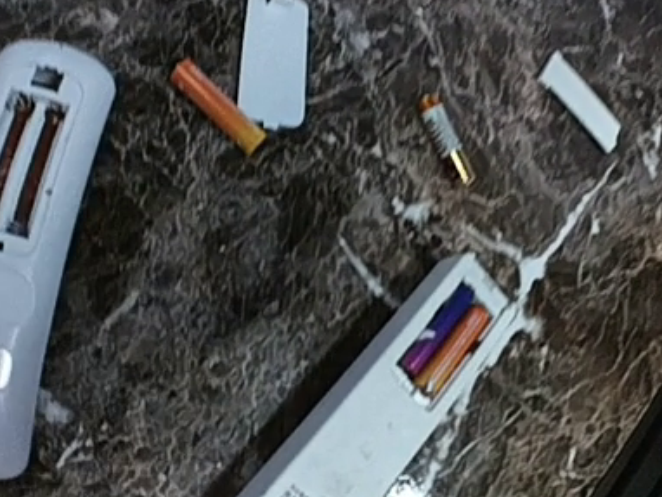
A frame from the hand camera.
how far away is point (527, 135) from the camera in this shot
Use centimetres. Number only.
28.6
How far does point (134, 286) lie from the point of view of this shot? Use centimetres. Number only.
19.6
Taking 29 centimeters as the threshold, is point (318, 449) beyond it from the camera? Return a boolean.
False
